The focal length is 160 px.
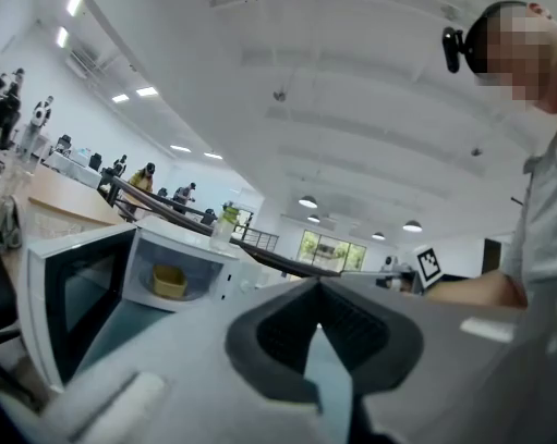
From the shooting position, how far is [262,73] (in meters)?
2.328

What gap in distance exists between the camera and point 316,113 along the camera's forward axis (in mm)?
2995

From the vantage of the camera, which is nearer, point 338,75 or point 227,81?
point 338,75

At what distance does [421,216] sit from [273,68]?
22.628ft

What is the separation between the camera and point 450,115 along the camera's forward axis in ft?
4.761

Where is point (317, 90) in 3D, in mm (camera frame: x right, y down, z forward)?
(645, -2408, 2363)

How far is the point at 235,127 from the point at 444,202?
6497mm

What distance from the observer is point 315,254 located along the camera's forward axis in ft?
23.004

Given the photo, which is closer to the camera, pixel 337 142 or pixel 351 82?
pixel 351 82

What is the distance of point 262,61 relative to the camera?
6.541 feet

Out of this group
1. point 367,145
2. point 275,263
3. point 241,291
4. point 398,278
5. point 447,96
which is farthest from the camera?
point 367,145

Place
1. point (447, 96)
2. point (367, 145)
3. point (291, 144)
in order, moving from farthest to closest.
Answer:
point (291, 144)
point (367, 145)
point (447, 96)

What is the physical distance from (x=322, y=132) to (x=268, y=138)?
166.8 cm

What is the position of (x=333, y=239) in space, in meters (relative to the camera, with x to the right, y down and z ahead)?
(2.354, 0.830, 6.920)

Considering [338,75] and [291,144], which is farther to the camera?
[291,144]

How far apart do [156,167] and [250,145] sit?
5064 millimetres

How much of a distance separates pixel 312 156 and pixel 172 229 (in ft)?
15.189

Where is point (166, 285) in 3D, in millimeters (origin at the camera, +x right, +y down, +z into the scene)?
(-383, 222, 515)

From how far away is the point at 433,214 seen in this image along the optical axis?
14.359 ft

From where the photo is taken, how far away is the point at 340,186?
5544mm

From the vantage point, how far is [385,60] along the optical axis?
127.6 centimetres

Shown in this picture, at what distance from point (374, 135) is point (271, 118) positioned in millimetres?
2462

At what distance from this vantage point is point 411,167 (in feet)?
10.544
